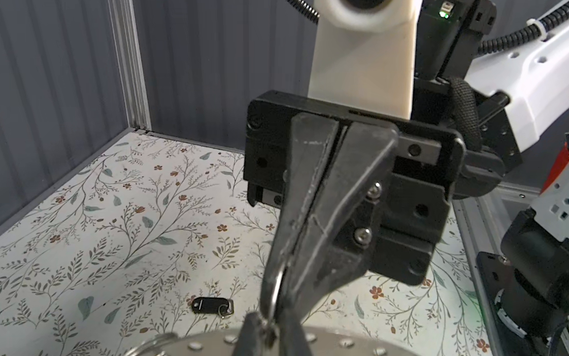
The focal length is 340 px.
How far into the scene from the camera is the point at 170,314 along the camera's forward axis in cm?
45.1

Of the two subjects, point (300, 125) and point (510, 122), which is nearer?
point (300, 125)

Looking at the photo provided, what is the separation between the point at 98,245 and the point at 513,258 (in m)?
0.559

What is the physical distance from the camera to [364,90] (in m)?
0.156

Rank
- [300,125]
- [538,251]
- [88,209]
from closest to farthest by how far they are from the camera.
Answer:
[300,125] < [538,251] < [88,209]

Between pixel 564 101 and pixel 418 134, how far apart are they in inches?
6.74

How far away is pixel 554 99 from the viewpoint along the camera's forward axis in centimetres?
24.8

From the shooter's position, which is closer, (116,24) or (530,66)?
(530,66)

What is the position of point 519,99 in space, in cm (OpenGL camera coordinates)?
(16.0, 5.1, -23.7)

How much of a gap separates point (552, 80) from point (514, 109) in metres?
0.034

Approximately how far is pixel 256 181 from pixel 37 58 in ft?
1.897

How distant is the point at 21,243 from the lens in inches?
20.33

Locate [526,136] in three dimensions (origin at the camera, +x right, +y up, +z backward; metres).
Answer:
(0.173, 0.029, -0.252)

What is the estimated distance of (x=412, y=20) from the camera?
0.431ft

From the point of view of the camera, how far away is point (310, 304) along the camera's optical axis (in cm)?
12.4

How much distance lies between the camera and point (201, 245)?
542 mm

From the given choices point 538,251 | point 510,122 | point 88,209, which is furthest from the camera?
point 88,209

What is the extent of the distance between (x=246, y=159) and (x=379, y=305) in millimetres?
367

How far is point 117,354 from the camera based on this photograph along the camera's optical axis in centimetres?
40.9

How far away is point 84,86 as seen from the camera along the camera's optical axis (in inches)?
26.17

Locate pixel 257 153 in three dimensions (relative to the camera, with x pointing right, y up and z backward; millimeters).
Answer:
(-15, 13, -184)

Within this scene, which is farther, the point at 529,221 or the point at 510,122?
the point at 529,221
